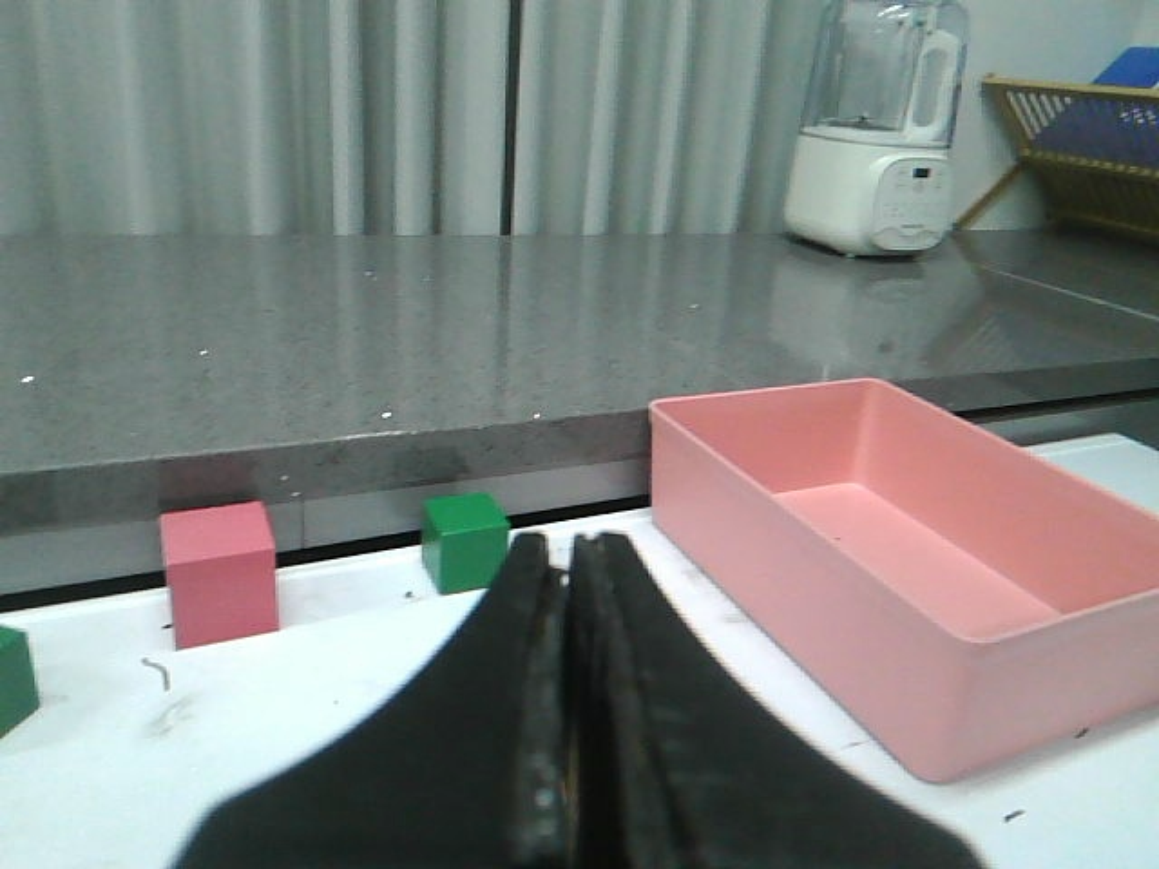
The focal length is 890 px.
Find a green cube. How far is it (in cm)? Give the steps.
Pixel: (464, 525)
Edge pixels: (465, 495), (465, 589)
Apparent size = 589 - 495 = 94 px
True size ≈ 6.4 cm
Distance = focal length × true size / apparent size = 890 × 6.4 / 94 = 60.6 cm
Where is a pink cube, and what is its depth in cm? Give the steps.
Pixel: (220, 547)
Edge pixels: (212, 508), (230, 638)
Apparent size = √((230 - 212)² + (638 - 508)²) = 131 px
True size ≈ 7.9 cm
Distance = focal length × true size / apparent size = 890 × 7.9 / 131 = 53.7 cm
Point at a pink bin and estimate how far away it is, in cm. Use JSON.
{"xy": [960, 587], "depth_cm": 65.8}
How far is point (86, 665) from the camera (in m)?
0.511
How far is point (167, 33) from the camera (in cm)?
104.3
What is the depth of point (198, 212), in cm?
113.5
